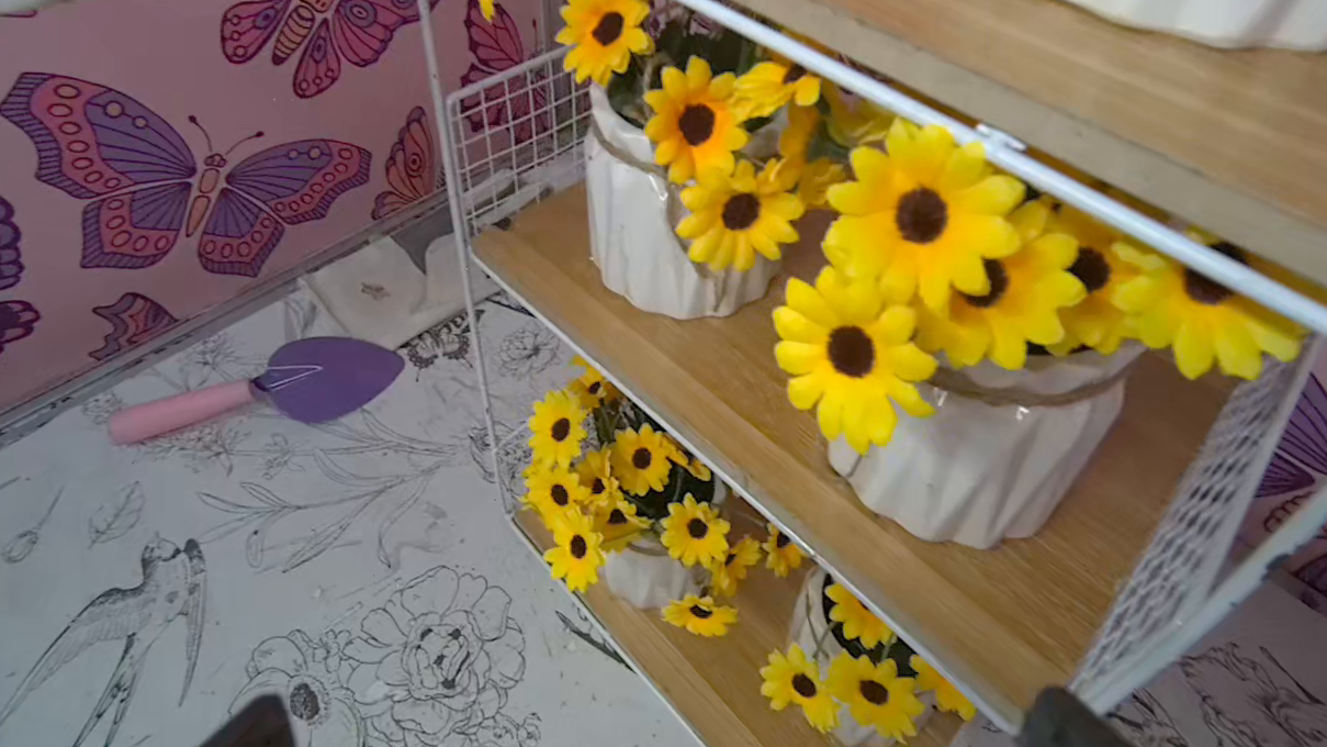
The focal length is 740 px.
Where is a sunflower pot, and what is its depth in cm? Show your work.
Pixel: (973, 471)
Opposite edges: (844, 476), (1101, 439)
Size in the image = sqrt((1101 - 844)^2 + (476 - 439)^2) = 260 px
True size: about 7.9 cm
Distance = focal length * true size / size in the image = 740 * 7.9 / 260 = 22.5 cm
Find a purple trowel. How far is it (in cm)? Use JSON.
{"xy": [328, 375], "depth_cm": 60.4}
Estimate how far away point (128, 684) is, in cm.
45.8
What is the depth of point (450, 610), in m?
0.494
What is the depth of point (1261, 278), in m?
0.119
